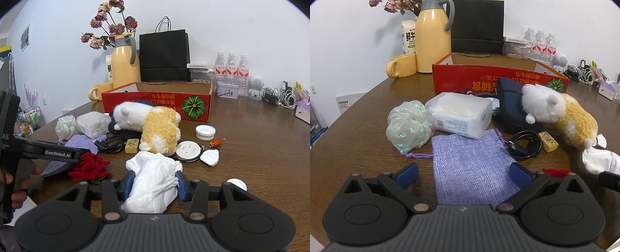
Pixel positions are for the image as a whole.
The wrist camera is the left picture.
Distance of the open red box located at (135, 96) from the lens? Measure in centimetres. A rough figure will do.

The depth is 38 centimetres.

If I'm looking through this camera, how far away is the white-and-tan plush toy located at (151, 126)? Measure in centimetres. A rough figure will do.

Depth: 21 centimetres.

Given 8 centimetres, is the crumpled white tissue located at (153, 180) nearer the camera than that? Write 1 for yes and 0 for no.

0

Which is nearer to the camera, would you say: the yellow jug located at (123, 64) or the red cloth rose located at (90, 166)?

The red cloth rose, by the look of it.

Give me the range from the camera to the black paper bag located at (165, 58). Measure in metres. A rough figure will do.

Roughly 0.63 metres.

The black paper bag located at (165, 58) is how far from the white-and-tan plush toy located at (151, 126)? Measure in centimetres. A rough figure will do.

They're about 57 centimetres apart.

